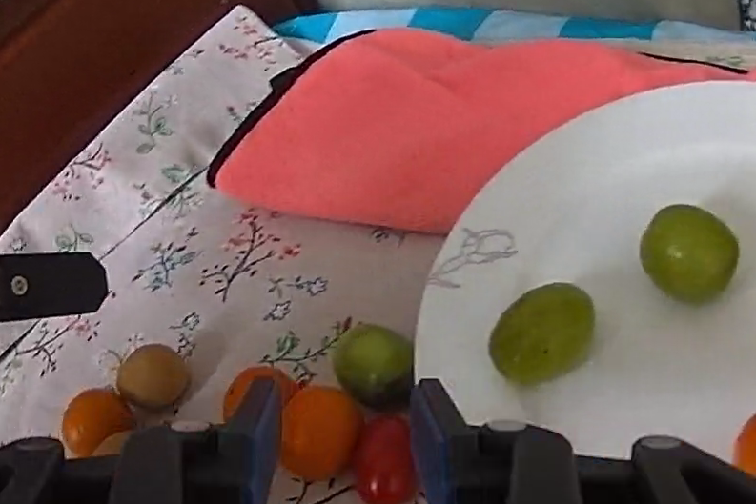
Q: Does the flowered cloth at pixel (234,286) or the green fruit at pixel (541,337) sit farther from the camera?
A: The flowered cloth.
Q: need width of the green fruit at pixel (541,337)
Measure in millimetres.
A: 36 millimetres.
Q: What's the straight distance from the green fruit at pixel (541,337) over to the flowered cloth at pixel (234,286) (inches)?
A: 6.3 inches.
